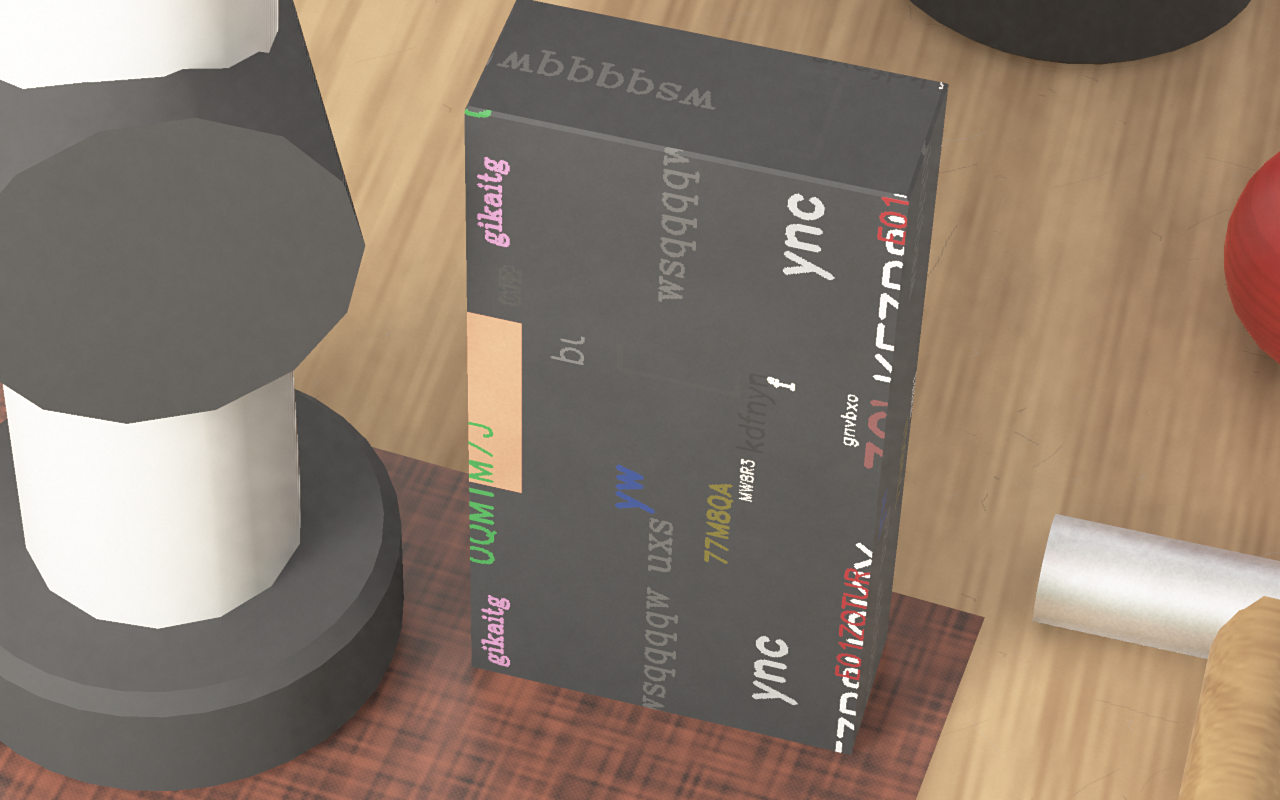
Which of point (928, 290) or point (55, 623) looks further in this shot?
point (928, 290)

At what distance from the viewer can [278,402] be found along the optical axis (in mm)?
830

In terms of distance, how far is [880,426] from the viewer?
0.795m

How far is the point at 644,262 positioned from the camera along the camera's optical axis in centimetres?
78.0

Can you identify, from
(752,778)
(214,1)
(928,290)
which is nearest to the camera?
(214,1)

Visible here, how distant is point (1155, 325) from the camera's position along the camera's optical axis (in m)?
0.978

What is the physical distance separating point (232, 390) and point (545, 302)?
6.9 cm

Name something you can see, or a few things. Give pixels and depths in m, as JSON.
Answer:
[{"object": "box", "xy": [691, 365], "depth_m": 0.798}]

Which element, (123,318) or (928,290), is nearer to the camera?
(123,318)

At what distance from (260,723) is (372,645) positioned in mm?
34

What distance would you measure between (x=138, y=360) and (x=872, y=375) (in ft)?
0.501

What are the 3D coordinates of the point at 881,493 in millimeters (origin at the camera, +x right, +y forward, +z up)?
(53, 816, -20)

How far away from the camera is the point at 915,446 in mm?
946

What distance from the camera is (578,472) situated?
0.832 m

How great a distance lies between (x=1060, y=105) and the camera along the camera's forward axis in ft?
3.402

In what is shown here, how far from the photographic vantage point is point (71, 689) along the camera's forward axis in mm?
841

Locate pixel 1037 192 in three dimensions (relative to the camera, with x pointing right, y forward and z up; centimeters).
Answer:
(10.8, 101.2, 5.6)

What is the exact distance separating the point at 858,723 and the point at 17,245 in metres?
0.246
